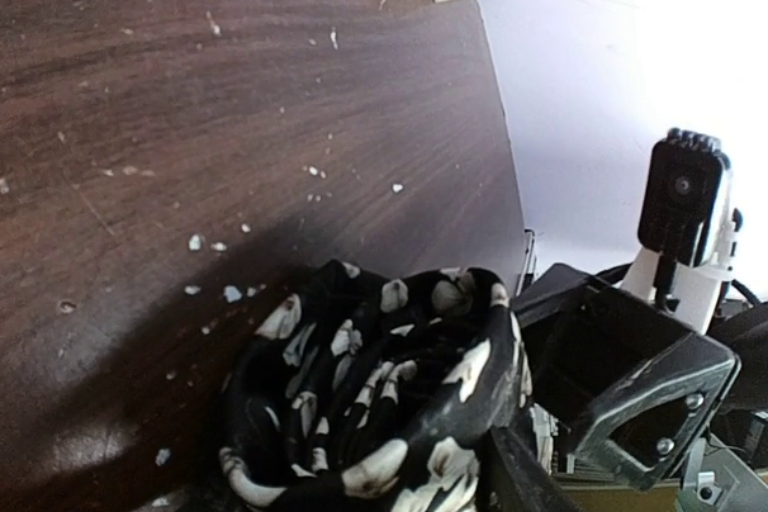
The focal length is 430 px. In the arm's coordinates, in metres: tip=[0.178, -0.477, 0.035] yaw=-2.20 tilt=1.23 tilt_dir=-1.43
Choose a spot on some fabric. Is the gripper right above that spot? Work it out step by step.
Fabric: pixel (366, 393)
Going straight down, the gripper lands at: (291, 436)
Error right in the picture ≈ -0.008 m, after correcting for the viewing angle (in raw pixels, the point is right of the landing spot)
Error up in the picture ≈ 0.015 m
Picture right, in the arm's axes = (cos(yaw), sin(yaw)) = (cos(-2.20), sin(-2.20)) = (-0.589, -0.808)
Picture up, in the arm's axes = (-sin(yaw), cos(yaw)) = (0.808, -0.589)
Move = error right × picture right + error up × picture up = -0.008 × (-0.589, -0.808) + 0.015 × (0.808, -0.589) = (0.017, -0.002) m
Target = tip + move = (0.178, -0.477) + (0.017, -0.002) = (0.195, -0.479) m
Distance to move = √(0.017² + (-0.002)²) = 0.017 m
Lined up (within 0.02 m)? 0.017 < 0.02, so yes
